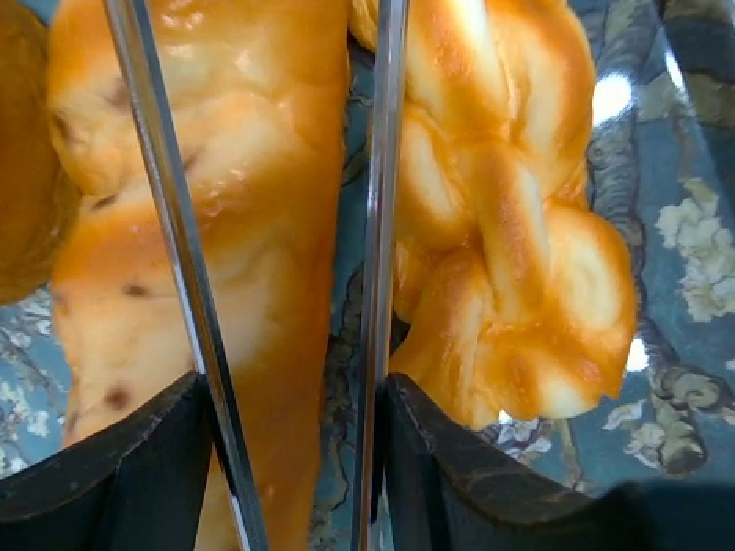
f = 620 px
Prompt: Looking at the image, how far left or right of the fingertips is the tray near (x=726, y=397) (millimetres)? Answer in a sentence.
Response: In the left-right direction, the tray near (x=726, y=397) is displaced from the claw by 131 millimetres to the right.

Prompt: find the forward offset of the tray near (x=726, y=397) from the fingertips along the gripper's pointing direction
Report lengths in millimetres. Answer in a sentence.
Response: Along where the gripper points, the separation between its tips and the tray near (x=726, y=397) is 19 millimetres.

